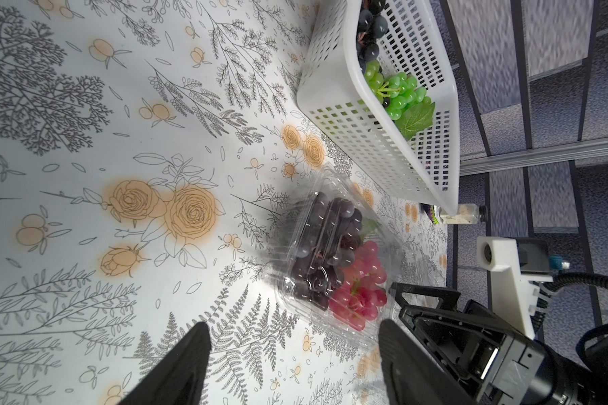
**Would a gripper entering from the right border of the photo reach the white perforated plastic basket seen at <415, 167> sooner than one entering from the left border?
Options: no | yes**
yes

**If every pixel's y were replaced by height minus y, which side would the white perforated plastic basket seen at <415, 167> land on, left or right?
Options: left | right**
right

